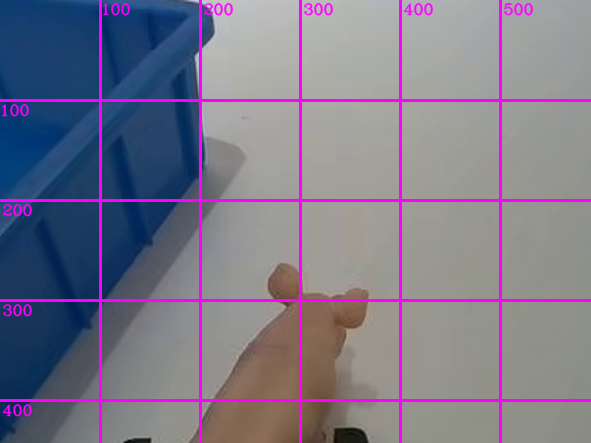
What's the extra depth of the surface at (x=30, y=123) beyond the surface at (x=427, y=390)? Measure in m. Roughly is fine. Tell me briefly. 0.11 m, approximately.
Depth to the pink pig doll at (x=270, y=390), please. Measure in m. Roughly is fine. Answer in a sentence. I'd say 0.17 m.
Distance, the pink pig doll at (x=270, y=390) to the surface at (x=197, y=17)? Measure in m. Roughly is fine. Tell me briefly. About 0.16 m apart.
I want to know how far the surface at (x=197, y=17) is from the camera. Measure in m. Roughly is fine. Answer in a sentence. The surface at (x=197, y=17) sits about 0.27 m away.
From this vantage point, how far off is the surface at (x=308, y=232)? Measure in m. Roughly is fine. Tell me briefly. Around 0.28 m.
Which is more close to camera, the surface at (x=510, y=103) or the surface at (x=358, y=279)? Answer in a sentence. The nearer one is the surface at (x=358, y=279).
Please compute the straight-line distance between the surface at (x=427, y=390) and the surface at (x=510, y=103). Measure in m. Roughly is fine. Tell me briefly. Roughly 0.18 m.
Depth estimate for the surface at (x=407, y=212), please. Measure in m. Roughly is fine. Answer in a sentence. The camera is 0.29 m from the surface at (x=407, y=212).
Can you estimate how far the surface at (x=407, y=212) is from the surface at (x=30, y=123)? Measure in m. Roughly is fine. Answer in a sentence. That's roughly 0.20 m.
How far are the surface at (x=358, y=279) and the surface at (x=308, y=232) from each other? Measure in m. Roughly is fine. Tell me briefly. 0.03 m
